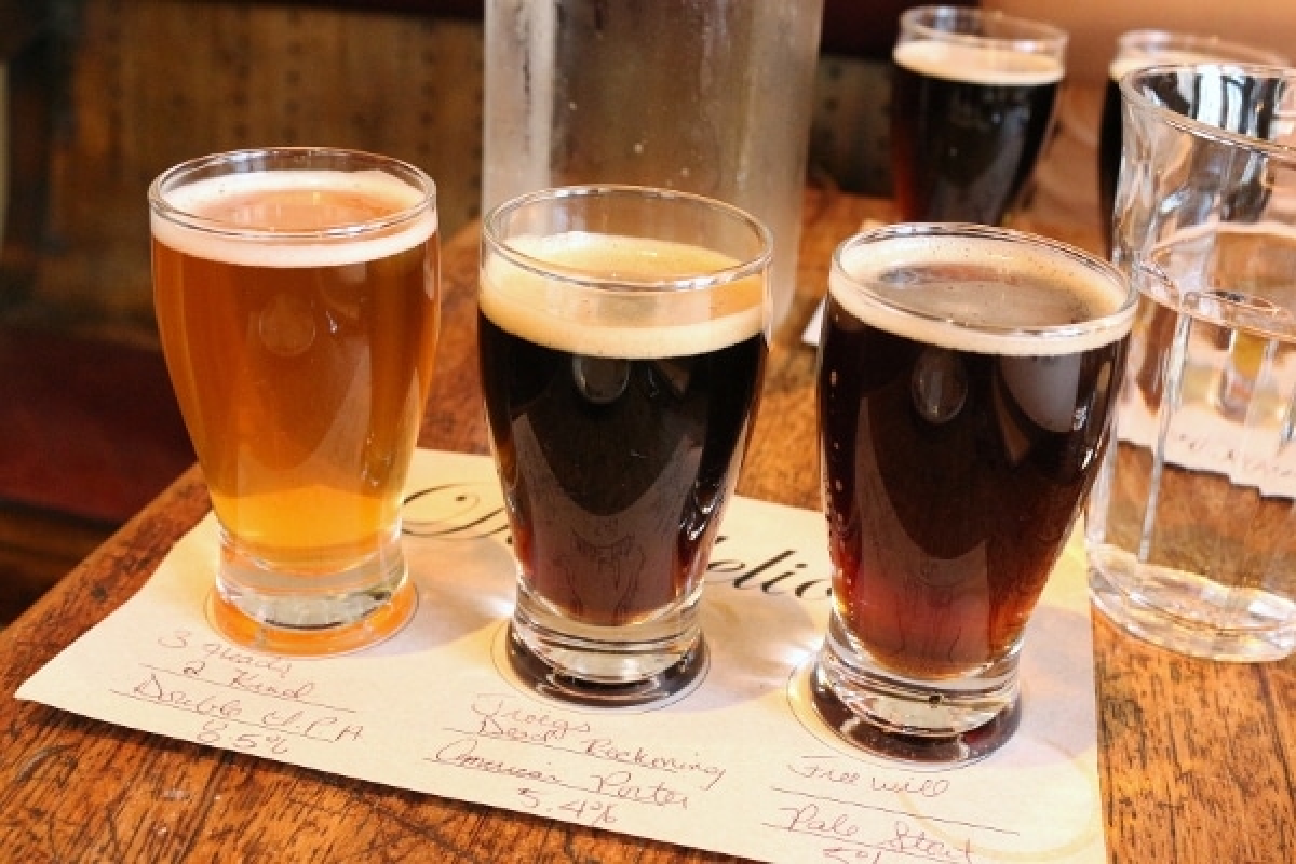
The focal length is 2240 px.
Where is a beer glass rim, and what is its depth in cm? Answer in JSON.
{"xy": [1009, 260], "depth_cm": 47.2}
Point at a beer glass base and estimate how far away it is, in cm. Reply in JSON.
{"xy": [914, 709], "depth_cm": 46.3}
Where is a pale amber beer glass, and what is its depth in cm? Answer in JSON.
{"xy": [301, 379], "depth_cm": 45.9}
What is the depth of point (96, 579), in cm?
49.9
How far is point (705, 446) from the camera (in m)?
0.45
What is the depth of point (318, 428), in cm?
46.6
